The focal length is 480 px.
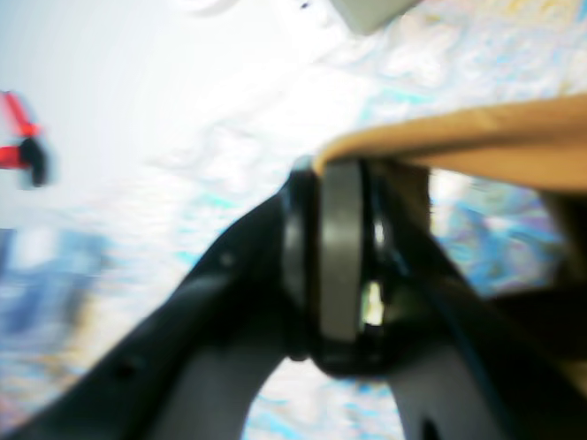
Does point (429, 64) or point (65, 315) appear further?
point (65, 315)

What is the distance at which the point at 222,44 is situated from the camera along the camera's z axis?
60.7 centimetres

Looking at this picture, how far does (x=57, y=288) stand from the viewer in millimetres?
659

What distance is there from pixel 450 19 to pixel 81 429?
50.5 cm

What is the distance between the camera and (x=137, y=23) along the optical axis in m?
0.689

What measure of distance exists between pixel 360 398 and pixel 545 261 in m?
0.210

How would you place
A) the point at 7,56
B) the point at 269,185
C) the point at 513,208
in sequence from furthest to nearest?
the point at 7,56 > the point at 269,185 > the point at 513,208

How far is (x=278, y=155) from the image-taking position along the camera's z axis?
1.785 ft

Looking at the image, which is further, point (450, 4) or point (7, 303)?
point (7, 303)

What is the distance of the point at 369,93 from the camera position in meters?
0.501

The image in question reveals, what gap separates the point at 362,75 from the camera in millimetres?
508

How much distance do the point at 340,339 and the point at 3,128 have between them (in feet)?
2.863

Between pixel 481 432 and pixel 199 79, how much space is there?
61.1 centimetres

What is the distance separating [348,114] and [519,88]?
17.1cm

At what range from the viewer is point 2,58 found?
2.770ft

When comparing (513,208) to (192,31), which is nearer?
(513,208)

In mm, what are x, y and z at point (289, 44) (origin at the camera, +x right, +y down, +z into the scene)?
(-3, -204, 559)

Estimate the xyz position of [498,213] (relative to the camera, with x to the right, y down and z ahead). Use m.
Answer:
(0.186, -0.006, 0.421)

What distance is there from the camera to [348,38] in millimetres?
522

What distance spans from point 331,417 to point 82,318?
1.209 ft

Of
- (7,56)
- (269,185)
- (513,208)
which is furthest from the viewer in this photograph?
(7,56)

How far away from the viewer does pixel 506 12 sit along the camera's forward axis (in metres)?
0.443

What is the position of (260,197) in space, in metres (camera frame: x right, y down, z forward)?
(-0.035, -0.026, 0.548)
